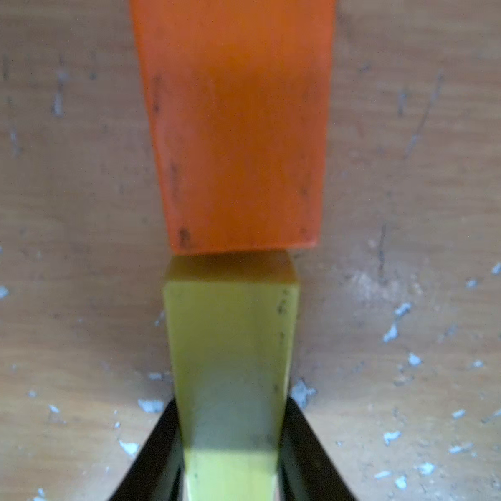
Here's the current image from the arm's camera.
Say how far the tool tip is from the yellow block at pixel <223, 454>.
1.4 centimeters.
